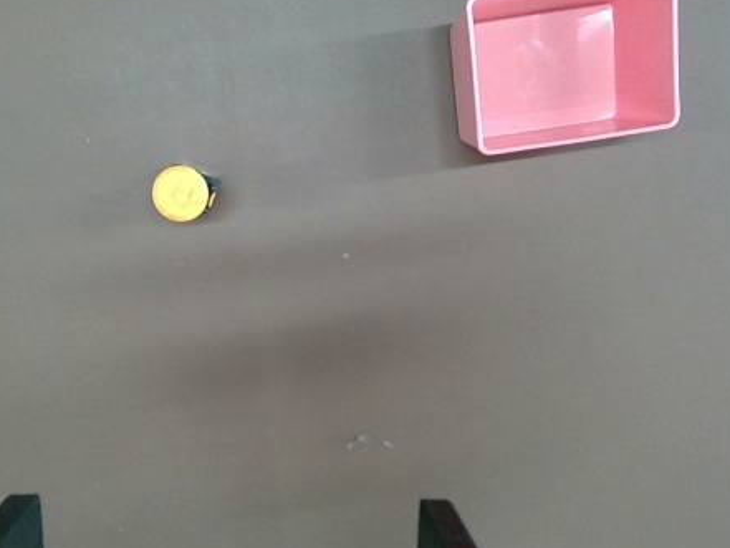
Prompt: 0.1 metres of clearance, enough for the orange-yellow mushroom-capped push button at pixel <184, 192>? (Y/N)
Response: Y

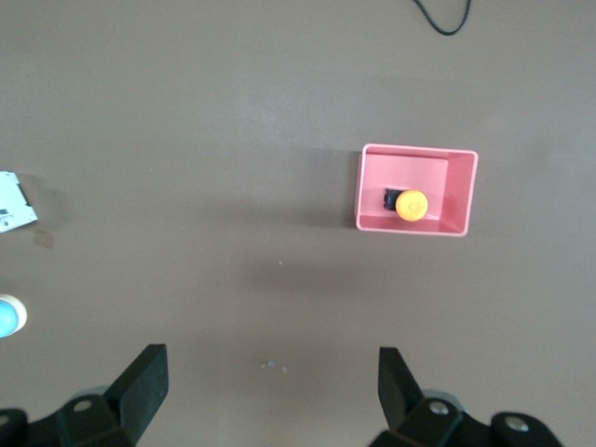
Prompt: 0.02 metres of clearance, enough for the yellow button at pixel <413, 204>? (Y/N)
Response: N

